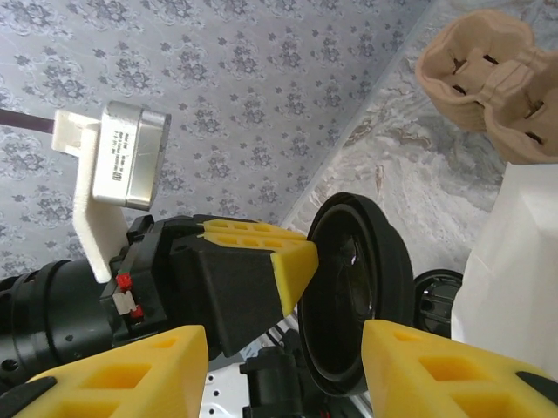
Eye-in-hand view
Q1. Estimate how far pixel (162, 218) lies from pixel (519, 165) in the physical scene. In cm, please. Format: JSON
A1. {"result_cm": 53.8}

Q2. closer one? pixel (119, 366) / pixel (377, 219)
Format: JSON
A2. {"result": "pixel (119, 366)"}

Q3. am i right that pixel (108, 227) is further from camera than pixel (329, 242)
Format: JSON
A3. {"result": false}

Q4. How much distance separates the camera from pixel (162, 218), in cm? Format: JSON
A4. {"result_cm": 59.9}

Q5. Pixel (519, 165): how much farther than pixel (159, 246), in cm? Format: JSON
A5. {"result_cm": 2.5}

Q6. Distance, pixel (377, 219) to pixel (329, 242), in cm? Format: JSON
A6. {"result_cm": 4.5}

